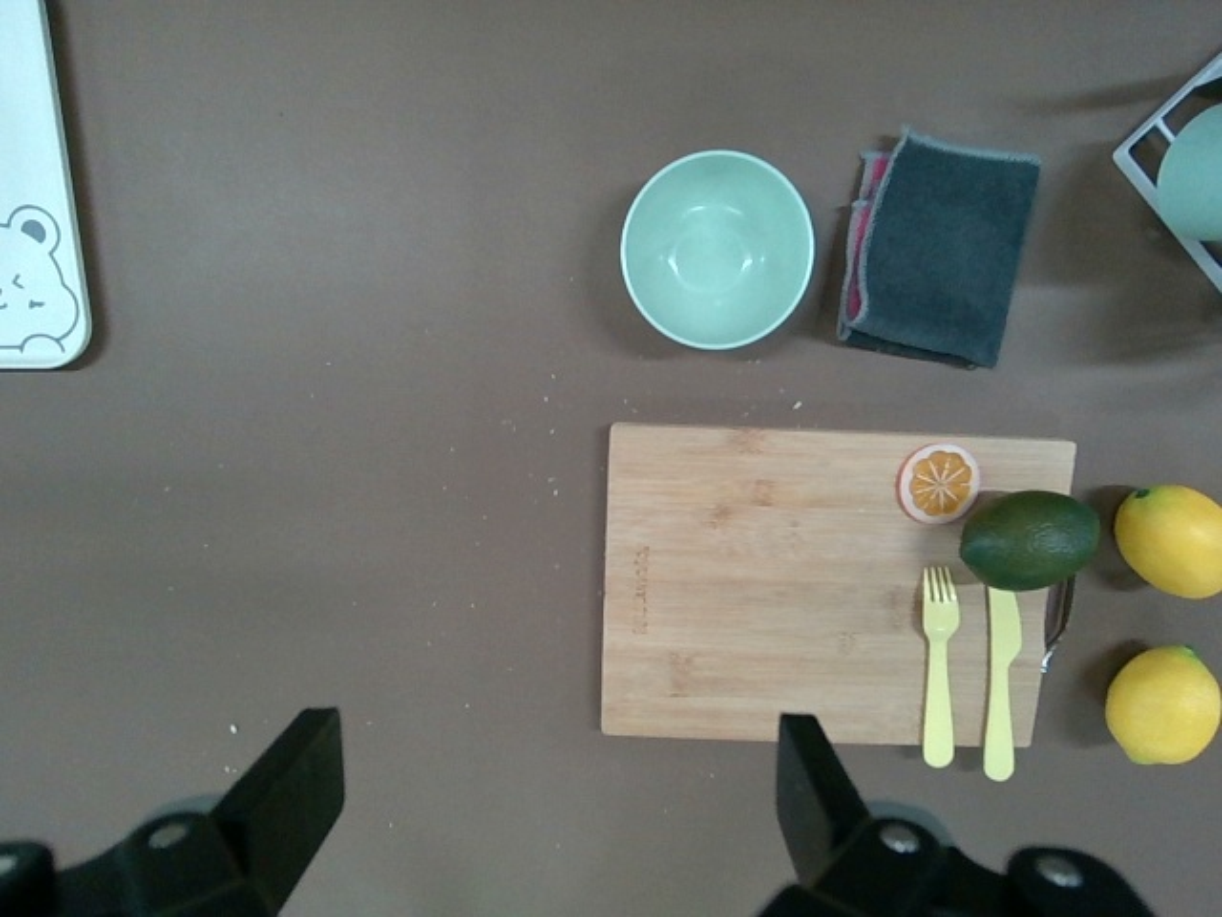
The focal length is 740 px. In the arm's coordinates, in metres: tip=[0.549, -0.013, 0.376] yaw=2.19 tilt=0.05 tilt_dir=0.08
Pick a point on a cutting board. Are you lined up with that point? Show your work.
Cutting board: at (766, 554)
Where the gripper would land: (608, 462)
Error right in the picture ≈ 0.113 m
Error up in the picture ≈ -0.067 m
Picture right, in the arm's axes = (cos(yaw), sin(yaw)) = (cos(2.19), sin(2.19)) = (-0.580, 0.814)
Picture up, in the arm's axes = (-sin(yaw), cos(yaw)) = (-0.814, -0.580)
Move = error right · picture right + error up · picture up = 0.113 · (-0.580, 0.814) + (-0.067) · (-0.814, -0.580) = (-0.011, 0.131) m
New position = tip + move = (0.549, -0.013) + (-0.011, 0.131) = (0.538, 0.118) m
Length of the move = √((-0.011)² + 0.131²) = 0.131 m
Lined up (within 0.02 m)? 0.131 ≥ 0.02, so no
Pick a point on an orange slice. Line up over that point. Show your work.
Orange slice: at (940, 476)
Where the gripper would land: (608, 462)
Error right in the picture ≈ 0.232 m
Error up in the picture ≈ -0.009 m
Picture right, in the arm's axes = (cos(yaw), sin(yaw)) = (cos(2.19), sin(2.19)) = (-0.580, 0.814)
Picture up, in the arm's axes = (-sin(yaw), cos(yaw)) = (-0.814, -0.580)
Move = error right · picture right + error up · picture up = 0.232 · (-0.580, 0.814) + (-0.009) · (-0.814, -0.580) = (-0.127, 0.194) m
New position = tip + move = (0.549, -0.013) + (-0.127, 0.194) = (0.422, 0.181) m
Length of the move = √((-0.127)² + 0.194²) = 0.232 m
Lined up to begin with (within 0.02 m)? 0.232 ≥ 0.02, so no
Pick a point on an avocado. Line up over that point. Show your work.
Avocado: at (1028, 539)
Where the gripper would land: (608, 462)
Error right in the picture ≈ 0.268 m
Error up in the picture ≈ -0.041 m
Picture right, in the arm's axes = (cos(yaw), sin(yaw)) = (cos(2.19), sin(2.19)) = (-0.580, 0.814)
Picture up, in the arm's axes = (-sin(yaw), cos(yaw)) = (-0.814, -0.580)
Move = error right · picture right + error up · picture up = 0.268 · (-0.580, 0.814) + (-0.041) · (-0.814, -0.580) = (-0.122, 0.242) m
New position = tip + move = (0.549, -0.013) + (-0.122, 0.242) = (0.427, 0.229) m
Length of the move = √((-0.122)² + 0.242²) = 0.271 m
Lined up to begin with (within 0.02 m)? 0.271 ≥ 0.02, so no
